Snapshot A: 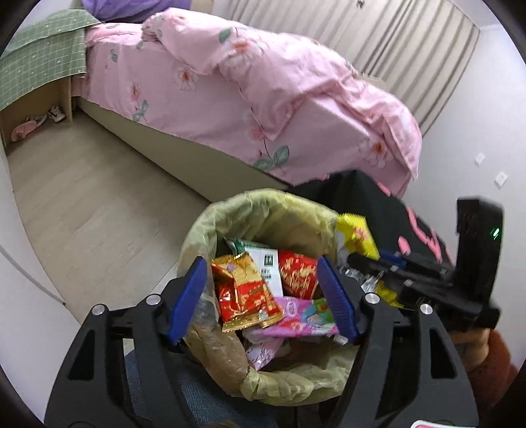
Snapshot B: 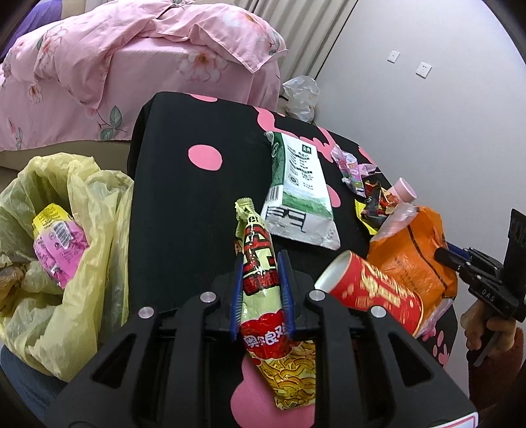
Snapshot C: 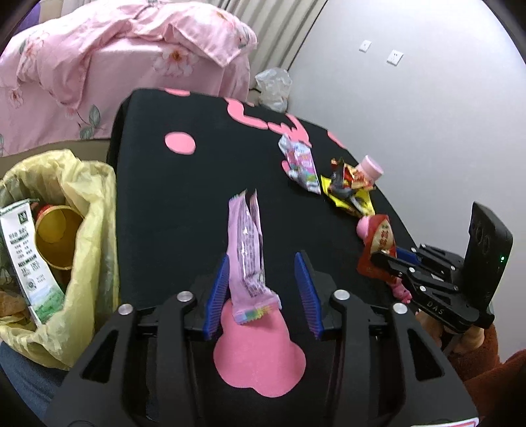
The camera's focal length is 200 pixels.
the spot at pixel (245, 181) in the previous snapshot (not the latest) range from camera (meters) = 0.212
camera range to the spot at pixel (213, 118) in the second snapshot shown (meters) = 0.266
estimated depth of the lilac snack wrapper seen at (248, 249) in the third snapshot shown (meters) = 0.142
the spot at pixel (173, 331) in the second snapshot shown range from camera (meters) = 0.062
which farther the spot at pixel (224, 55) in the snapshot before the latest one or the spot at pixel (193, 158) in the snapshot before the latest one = spot at pixel (224, 55) in the snapshot before the latest one
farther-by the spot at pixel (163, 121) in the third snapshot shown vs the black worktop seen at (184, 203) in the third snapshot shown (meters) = 0.059
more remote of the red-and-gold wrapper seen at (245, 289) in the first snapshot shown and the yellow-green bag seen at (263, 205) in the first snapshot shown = yellow-green bag
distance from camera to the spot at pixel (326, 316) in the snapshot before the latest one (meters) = 0.065
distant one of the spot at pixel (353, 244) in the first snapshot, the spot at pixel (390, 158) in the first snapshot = spot at pixel (390, 158) in the first snapshot
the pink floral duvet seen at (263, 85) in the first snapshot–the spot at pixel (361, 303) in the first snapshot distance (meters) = 0.449
